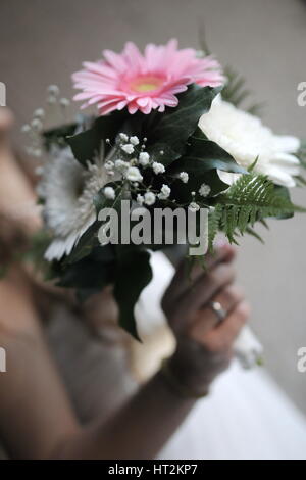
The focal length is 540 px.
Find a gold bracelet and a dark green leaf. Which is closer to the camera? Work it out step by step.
Gold bracelet: pixel (177, 383), depth ≈ 53.0 cm
Dark green leaf: pixel (131, 283), depth ≈ 42.8 cm
Compare the depths: 42.8 < 53.0
Closer: dark green leaf
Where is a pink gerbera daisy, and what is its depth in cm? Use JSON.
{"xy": [144, 78], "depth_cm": 40.8}
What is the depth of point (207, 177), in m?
0.373
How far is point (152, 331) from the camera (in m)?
0.699
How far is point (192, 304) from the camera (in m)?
0.491
